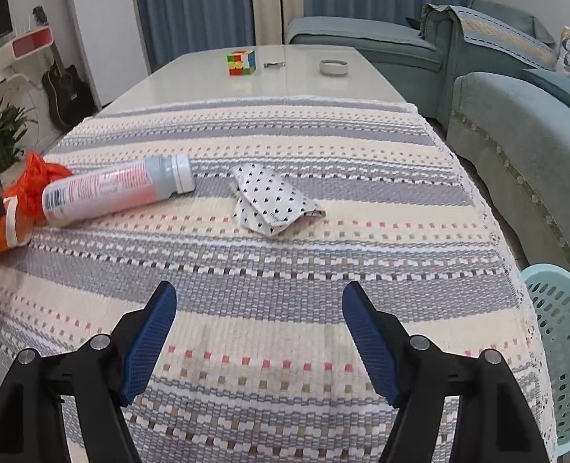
pixel [129, 30] vs pixel [149, 443] farther: Pixel [129, 30].
nearest to cam (pixel [279, 7]|pixel [317, 430]): Pixel [317, 430].
viewer distance to pixel [387, 94]: 19.1 in.
pixel [279, 7] to pixel [169, 50] straight line: 37.3 in.
camera-to-pixel [169, 50] distance: 69.8 in.
camera depth of pixel [231, 227]: 9.4 in.
direct distance pixel [149, 443]–pixel [129, 30]: 86.7 in.
